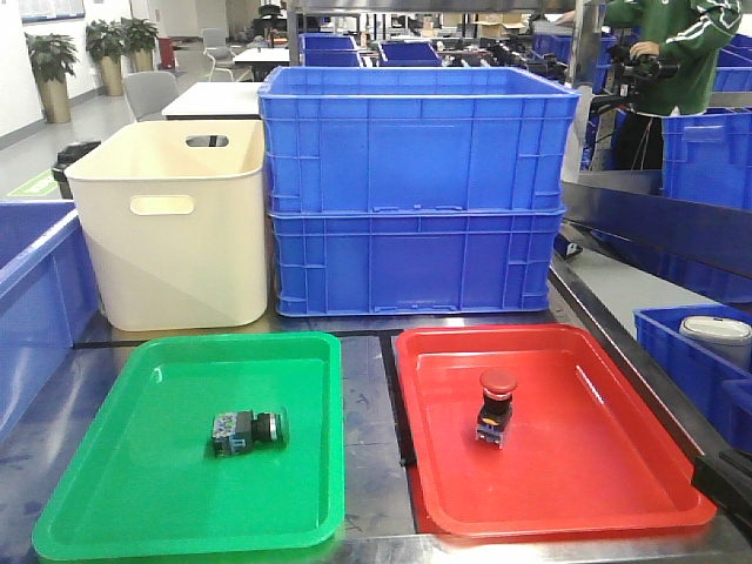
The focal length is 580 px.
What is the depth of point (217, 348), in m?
0.76
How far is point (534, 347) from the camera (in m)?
0.78
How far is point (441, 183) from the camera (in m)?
0.79
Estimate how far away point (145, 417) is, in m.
0.67
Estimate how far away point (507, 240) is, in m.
0.83
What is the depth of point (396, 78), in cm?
101.7
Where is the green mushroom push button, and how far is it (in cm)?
(232, 431), 60.7 cm
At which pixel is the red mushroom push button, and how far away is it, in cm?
(497, 384), 59.7 cm
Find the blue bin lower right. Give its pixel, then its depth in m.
(710, 384), 1.021 m
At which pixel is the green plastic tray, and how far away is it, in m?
(148, 468), 0.593 m
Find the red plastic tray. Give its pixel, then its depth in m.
(578, 451), 0.617 m
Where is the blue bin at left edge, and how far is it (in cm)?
(51, 302), 72.0 cm
